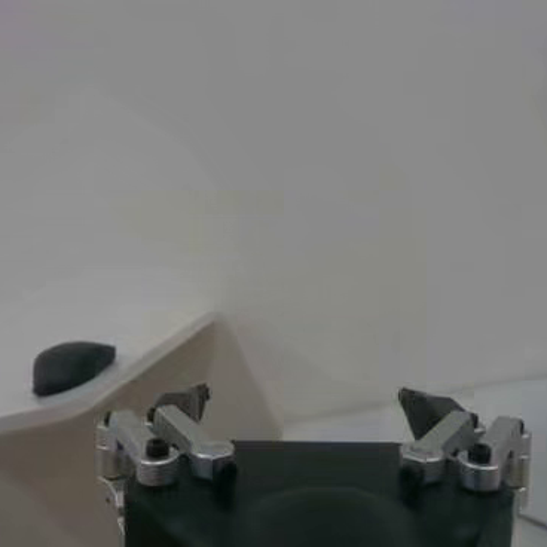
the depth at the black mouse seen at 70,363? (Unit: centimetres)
47.6

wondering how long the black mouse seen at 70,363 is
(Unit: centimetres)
8.7

